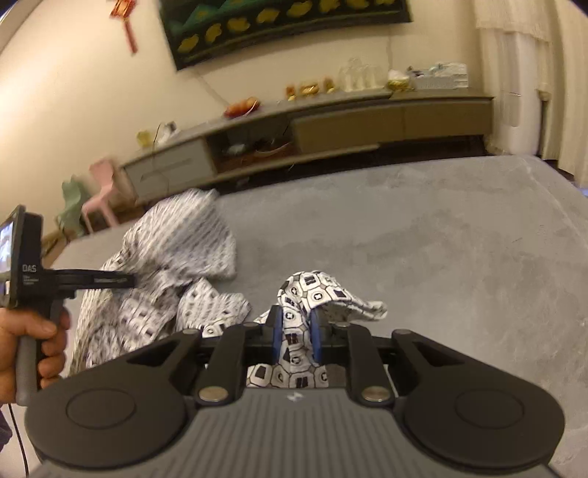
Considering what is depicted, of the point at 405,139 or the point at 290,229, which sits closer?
the point at 290,229

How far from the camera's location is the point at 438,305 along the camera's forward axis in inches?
9.02

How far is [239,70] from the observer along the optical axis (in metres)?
1.39

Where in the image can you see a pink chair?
[103,191]

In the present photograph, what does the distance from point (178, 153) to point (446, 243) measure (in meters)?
1.51

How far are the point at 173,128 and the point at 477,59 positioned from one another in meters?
2.09

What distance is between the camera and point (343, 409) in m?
0.05

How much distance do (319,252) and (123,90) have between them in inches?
78.24

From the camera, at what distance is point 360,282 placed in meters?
0.28

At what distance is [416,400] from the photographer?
2.06 inches

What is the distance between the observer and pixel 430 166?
0.43m

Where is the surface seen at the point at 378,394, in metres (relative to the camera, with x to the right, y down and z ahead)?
(0.019, 0.032, 0.055)

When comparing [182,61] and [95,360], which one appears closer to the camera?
[95,360]

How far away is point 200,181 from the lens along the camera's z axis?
1519 mm

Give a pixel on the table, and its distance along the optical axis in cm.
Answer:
(441, 257), 27.2 cm

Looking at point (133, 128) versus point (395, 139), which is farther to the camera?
point (133, 128)

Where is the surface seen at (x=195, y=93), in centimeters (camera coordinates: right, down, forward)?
(-64.8, -102.4, 146.8)

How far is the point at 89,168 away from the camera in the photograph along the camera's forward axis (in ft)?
5.65

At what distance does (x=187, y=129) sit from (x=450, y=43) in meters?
1.83

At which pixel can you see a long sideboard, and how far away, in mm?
[331,125], 1285 mm
